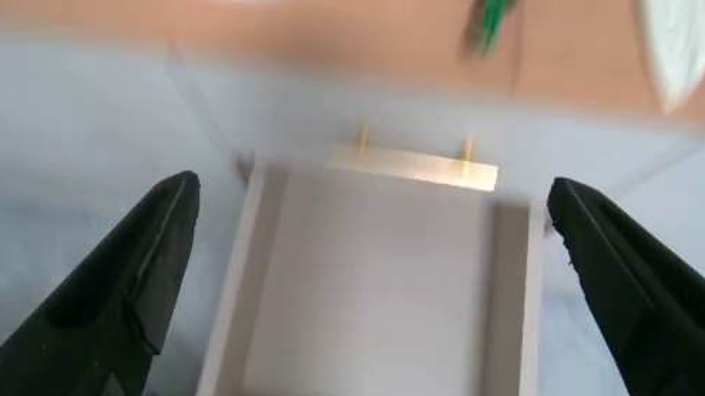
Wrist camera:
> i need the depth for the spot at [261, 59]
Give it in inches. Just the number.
12.1
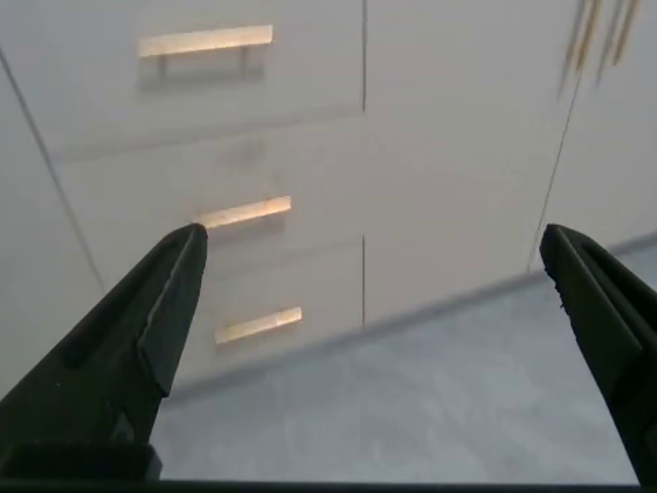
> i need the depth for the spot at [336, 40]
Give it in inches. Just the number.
21.5
